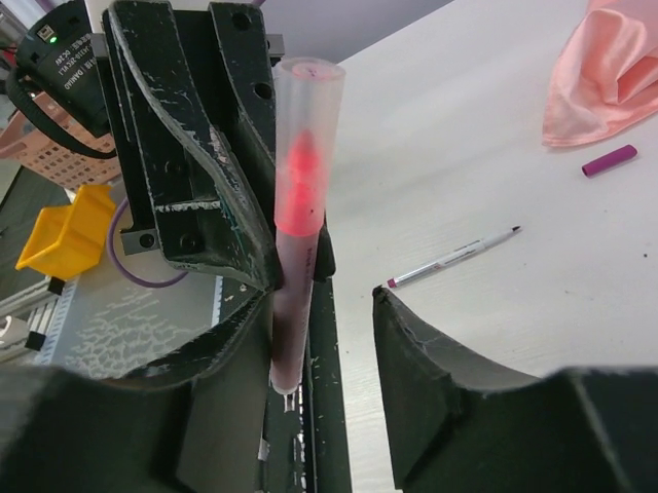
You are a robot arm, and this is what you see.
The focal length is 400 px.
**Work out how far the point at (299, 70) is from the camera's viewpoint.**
roughly 2.9 in

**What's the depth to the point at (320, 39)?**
roughly 27.2 in

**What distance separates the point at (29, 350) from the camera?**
roughly 26.1 in

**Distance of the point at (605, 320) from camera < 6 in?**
nope

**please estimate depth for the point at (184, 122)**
roughly 5.1 in

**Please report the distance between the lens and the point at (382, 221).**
roughly 18.1 in

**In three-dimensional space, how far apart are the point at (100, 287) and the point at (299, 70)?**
roughly 28.5 in

